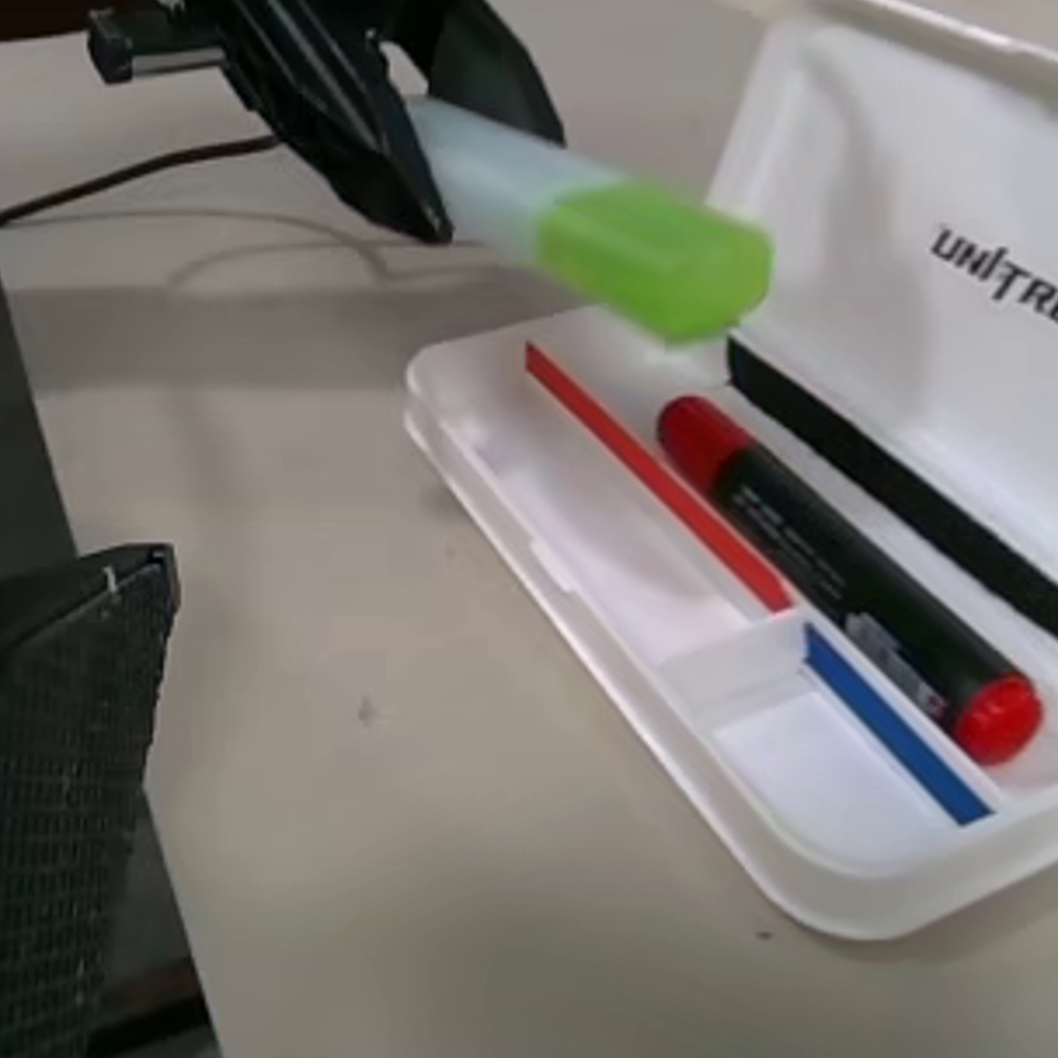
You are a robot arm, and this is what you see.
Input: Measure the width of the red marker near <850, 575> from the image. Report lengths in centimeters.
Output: 1.8 cm
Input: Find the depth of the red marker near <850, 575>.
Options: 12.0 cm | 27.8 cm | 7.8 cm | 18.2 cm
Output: 27.8 cm
